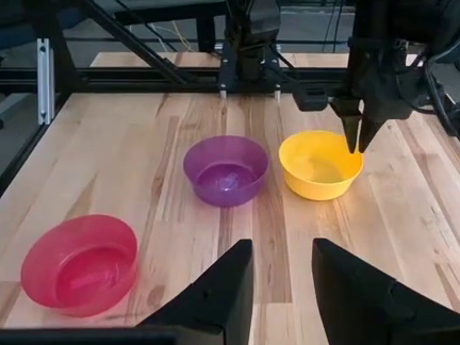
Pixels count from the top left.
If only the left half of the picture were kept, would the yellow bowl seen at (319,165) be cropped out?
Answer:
yes
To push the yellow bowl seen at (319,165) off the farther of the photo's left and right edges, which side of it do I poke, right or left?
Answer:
right
